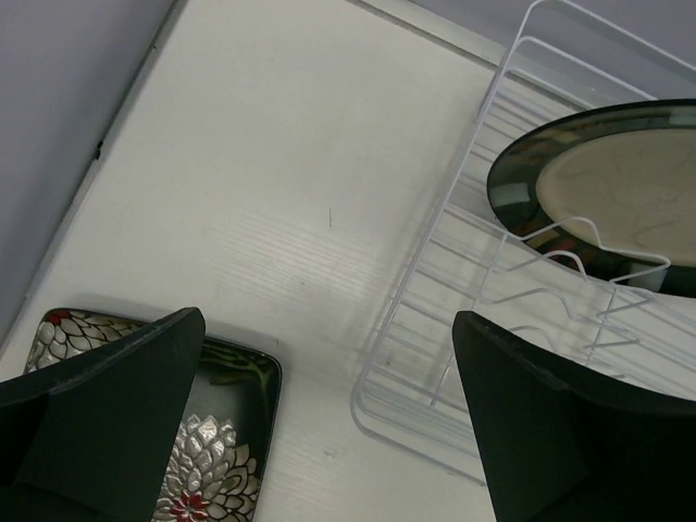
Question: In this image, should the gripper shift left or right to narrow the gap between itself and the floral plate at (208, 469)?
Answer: left

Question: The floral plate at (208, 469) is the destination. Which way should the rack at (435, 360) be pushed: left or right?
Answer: left

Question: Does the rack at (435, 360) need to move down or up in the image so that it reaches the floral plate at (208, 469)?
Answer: down

